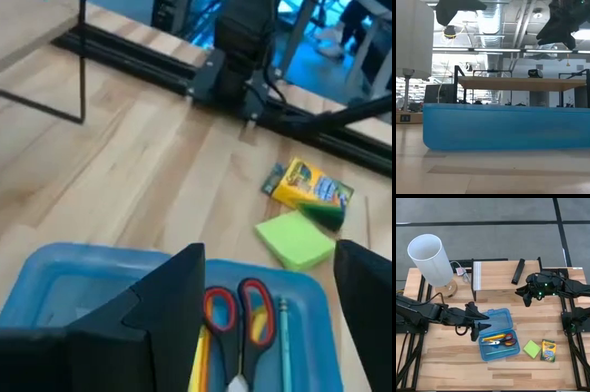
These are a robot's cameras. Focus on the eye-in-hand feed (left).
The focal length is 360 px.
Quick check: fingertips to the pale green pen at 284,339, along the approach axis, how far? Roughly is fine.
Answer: Estimated 19 centimetres.
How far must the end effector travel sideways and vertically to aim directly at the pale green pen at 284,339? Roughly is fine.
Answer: Move 4 centimetres right and 20 centimetres down to align with the pale green pen at 284,339.
